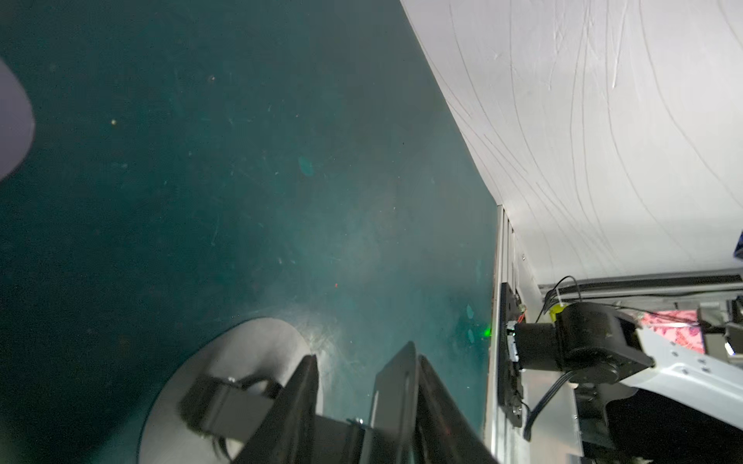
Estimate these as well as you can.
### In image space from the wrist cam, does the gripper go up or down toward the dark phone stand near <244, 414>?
down

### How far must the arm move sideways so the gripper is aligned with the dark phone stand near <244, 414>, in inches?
left: 2.0 in

